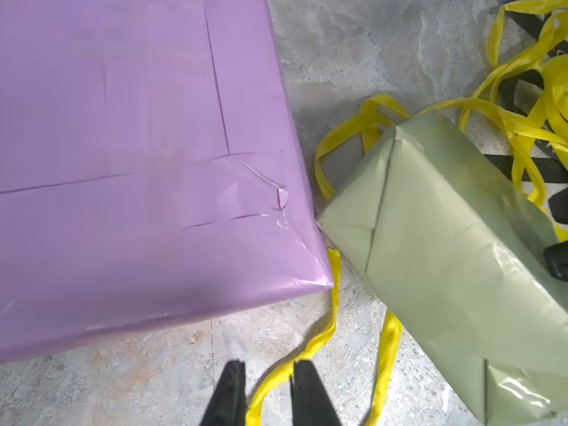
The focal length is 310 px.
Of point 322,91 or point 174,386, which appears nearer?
point 174,386

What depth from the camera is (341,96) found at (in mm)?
323

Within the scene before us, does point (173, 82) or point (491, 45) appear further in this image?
point (491, 45)

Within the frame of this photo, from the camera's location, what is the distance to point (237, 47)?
176mm

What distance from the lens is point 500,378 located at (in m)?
0.15

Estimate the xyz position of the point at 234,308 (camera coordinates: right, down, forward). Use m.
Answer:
(-0.025, 0.043, 0.153)

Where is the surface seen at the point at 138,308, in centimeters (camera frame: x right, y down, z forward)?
(-6.7, 4.1, 14.3)

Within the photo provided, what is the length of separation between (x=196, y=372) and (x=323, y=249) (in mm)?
168

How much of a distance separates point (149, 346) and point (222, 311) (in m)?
0.14

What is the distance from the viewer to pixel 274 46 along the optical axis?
18.0 cm

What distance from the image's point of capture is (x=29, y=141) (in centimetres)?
15.1

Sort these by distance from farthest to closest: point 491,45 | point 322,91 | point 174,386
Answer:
point 491,45 → point 322,91 → point 174,386

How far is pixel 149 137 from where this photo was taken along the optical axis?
158mm

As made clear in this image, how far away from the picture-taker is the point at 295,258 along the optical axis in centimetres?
15.4

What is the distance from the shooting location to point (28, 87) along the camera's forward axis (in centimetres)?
15.7

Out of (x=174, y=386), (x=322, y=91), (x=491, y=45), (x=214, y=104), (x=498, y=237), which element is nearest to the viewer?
(x=498, y=237)

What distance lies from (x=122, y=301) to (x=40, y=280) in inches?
1.55

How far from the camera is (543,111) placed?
0.33 meters

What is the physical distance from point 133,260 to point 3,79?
0.395 feet

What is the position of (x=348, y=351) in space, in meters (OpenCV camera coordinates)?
(0.053, 0.108, 0.272)

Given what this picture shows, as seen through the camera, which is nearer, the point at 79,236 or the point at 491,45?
the point at 79,236
